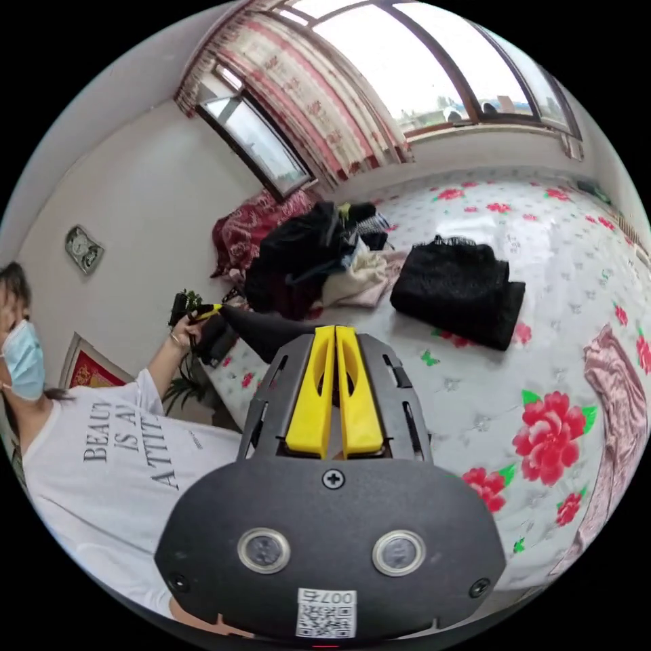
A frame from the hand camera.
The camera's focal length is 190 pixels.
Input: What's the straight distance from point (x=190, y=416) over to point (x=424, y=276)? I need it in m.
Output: 2.63
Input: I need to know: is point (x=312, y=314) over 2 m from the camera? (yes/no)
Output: No.
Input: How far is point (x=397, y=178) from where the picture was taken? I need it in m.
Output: 1.41
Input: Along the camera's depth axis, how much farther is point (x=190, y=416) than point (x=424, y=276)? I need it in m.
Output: 1.25
